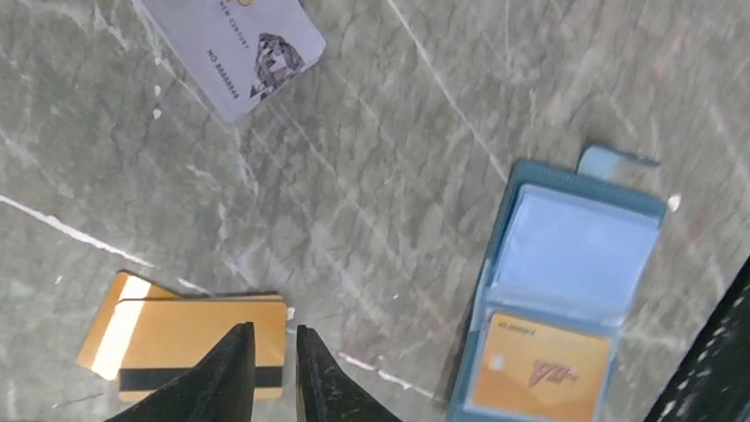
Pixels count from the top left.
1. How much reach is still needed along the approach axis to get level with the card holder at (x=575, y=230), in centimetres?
Looks like 13.2 centimetres.
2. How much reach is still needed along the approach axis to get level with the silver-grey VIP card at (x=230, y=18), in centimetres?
Looks like 17.4 centimetres.
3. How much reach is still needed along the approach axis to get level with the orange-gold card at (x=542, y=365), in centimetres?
Looks like 7.8 centimetres.
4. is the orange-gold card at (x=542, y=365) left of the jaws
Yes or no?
No.
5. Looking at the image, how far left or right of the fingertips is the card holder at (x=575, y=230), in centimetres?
Maybe 16.3 centimetres to the right.
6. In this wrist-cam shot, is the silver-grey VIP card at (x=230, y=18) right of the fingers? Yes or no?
No.
